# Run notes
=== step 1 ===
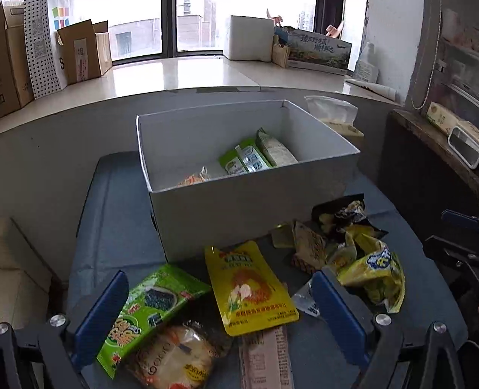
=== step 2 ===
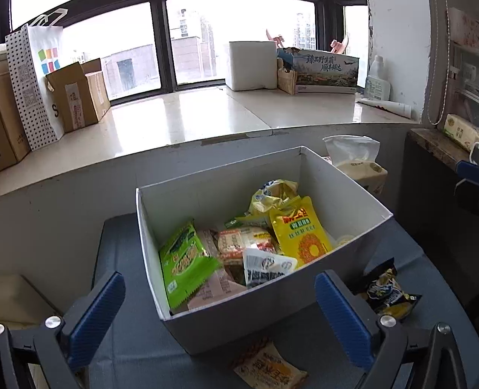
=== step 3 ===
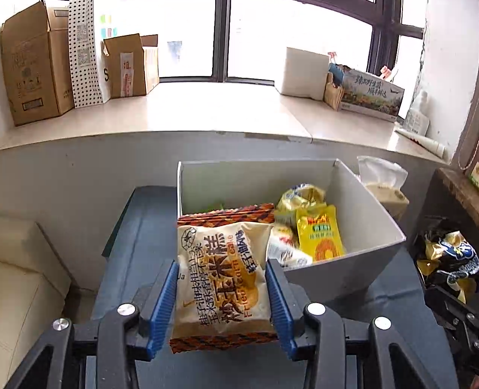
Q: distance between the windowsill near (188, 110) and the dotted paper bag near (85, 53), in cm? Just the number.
39.6
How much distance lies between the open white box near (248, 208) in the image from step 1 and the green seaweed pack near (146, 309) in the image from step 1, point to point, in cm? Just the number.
16.0
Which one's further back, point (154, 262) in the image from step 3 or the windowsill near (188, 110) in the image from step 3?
windowsill near (188, 110) in the image from step 3
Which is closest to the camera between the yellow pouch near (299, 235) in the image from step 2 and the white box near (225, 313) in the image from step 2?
white box
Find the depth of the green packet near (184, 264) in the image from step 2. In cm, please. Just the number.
26.9
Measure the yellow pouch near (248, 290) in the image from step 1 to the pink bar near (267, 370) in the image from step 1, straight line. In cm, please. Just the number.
8.8
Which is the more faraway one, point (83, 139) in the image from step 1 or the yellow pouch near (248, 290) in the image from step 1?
point (83, 139) in the image from step 1
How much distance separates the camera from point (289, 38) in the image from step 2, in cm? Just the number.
85.4
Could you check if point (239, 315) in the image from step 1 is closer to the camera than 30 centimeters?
Yes.
